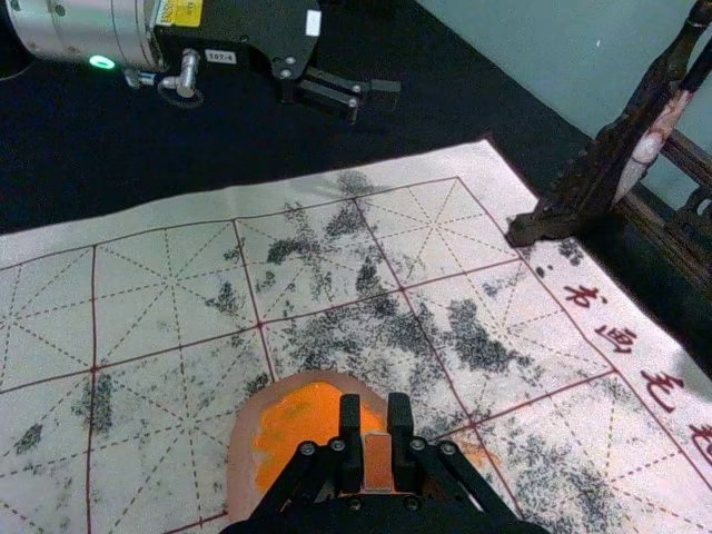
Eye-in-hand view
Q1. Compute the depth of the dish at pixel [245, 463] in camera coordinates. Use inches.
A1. 8.4 in

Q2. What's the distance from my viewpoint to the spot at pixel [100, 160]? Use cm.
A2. 37.6 cm

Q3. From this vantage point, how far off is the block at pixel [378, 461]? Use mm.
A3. 140 mm

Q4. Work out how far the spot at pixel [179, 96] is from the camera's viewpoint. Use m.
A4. 0.282 m

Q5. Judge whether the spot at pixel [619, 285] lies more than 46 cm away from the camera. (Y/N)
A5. N

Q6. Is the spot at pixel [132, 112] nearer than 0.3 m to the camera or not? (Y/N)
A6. N

